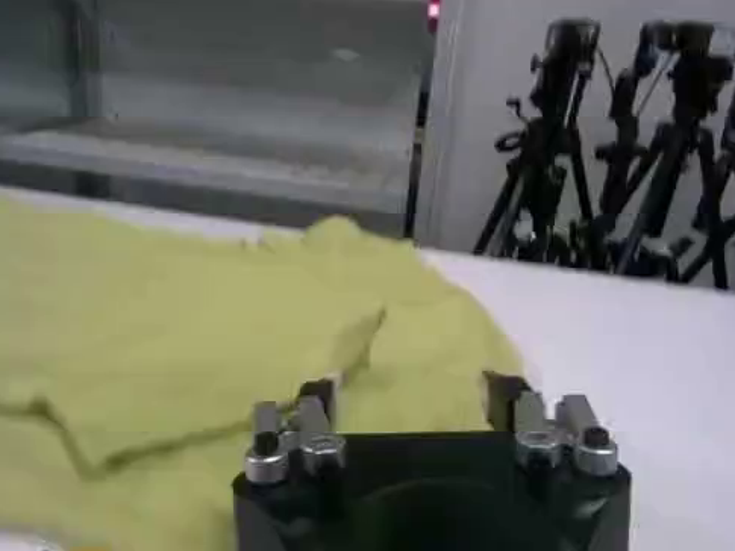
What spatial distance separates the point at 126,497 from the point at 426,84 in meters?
0.700

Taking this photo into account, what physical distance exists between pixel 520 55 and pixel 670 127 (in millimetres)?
440

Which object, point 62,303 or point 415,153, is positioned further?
point 415,153

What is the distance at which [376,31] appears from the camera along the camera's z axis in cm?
118.5

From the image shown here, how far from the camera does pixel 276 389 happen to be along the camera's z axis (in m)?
0.272

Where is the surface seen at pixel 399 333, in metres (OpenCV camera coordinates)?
(0.022, 0.040, 0.340)

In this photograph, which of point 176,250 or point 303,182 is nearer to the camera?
point 176,250

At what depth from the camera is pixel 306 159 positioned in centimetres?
114.5

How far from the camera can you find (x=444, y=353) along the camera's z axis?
321mm

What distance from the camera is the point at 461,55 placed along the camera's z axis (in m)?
1.246

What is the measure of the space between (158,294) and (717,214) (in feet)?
3.729

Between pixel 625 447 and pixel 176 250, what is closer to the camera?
pixel 625 447

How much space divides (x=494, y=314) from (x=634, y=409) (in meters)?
0.125

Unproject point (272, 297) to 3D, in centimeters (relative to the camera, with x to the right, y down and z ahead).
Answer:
(-7.0, 1.6, 37.8)

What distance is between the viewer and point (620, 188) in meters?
0.972

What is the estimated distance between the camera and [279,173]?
1016 mm

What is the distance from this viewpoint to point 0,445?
22.7 centimetres

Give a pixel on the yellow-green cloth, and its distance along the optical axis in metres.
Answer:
(140,323), 0.330 metres
